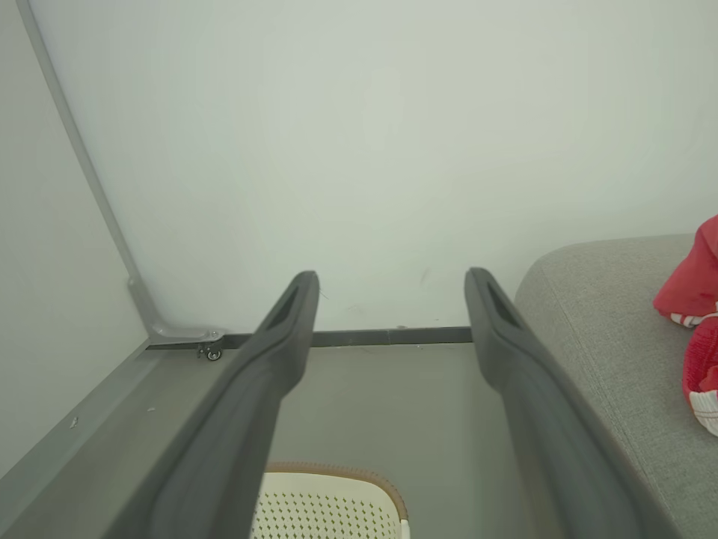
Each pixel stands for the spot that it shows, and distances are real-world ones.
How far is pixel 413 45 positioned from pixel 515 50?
0.180 m

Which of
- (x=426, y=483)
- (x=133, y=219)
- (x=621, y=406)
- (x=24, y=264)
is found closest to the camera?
(x=621, y=406)

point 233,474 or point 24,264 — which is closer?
point 233,474

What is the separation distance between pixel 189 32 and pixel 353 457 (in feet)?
2.981

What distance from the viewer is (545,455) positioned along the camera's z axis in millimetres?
61

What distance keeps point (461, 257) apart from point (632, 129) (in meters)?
0.397

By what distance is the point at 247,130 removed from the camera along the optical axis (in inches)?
32.88

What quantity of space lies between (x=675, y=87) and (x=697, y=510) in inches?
28.01

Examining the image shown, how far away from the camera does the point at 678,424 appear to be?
10.35 inches

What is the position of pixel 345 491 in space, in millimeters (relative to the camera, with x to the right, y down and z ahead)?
(-19, 327, 520)

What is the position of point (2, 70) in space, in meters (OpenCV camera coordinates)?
(-0.745, -0.416, 0.789)

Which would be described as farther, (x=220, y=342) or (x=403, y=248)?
(x=220, y=342)

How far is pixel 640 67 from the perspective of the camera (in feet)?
2.070

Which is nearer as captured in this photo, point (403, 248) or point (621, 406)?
point (621, 406)

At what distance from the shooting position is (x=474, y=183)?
77.9 cm

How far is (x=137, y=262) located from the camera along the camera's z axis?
1047mm

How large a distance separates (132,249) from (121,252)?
2.7 cm

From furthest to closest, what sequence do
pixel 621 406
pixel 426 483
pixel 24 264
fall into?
pixel 24 264
pixel 426 483
pixel 621 406

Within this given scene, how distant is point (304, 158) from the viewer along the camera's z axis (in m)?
0.833

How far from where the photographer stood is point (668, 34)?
60.1cm

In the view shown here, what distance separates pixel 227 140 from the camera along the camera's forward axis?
0.853 meters

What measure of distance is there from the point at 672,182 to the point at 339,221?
0.679m

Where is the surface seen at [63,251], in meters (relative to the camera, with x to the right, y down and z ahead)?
(-0.681, -0.040, 0.868)
